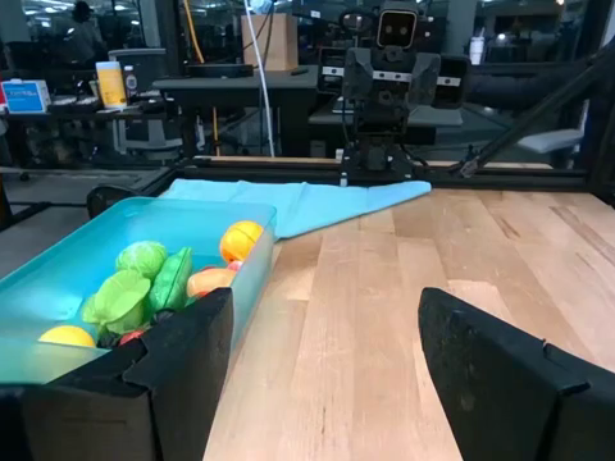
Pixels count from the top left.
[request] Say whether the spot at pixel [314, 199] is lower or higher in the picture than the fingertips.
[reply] In the picture, the spot at pixel [314, 199] appears higher than the fingertips.
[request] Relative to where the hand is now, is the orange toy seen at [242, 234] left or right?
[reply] Going by the photo, left.
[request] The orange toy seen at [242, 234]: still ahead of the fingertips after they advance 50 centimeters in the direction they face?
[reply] No
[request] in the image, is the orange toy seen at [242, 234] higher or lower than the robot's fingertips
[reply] In the image, the orange toy seen at [242, 234] appears higher than the robot's fingertips.
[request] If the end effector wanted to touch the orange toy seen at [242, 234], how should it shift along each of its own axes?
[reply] You'd move 6.1 centimeters left, 9.2 centimeters down and 30.9 centimeters forward.
